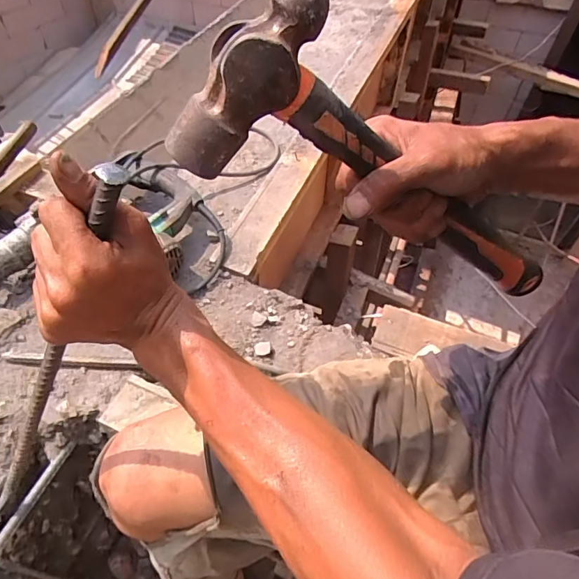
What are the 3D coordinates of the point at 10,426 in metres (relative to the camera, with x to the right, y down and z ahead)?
(-0.345, 0.168, 0.559)

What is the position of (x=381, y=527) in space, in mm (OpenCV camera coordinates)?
(48, 126, 259)

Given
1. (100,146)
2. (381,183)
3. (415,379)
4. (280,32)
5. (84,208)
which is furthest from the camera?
(100,146)

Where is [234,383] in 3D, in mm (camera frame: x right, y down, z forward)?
(-36, 59, 296)

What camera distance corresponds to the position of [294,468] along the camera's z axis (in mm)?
273

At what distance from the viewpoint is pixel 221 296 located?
0.689m

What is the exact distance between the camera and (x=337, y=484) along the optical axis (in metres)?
0.269

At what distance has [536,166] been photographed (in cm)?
34.5

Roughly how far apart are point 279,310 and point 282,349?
6.4 centimetres

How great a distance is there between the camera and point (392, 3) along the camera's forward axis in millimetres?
1324

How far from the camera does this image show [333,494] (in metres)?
0.265

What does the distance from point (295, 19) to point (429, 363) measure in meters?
0.375

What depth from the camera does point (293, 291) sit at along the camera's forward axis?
3.726ft

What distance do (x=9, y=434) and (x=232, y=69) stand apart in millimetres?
542

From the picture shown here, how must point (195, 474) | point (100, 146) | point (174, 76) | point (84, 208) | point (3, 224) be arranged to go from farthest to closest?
point (174, 76) → point (100, 146) → point (3, 224) → point (195, 474) → point (84, 208)

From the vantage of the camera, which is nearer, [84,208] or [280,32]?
[280,32]

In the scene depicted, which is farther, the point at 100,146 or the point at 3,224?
the point at 100,146

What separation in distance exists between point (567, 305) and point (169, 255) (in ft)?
1.623

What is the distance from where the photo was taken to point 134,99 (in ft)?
3.638

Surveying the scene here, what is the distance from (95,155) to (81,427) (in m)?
0.750

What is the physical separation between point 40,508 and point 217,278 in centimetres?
38.0

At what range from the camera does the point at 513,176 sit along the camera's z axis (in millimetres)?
345

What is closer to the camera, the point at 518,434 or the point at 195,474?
the point at 518,434
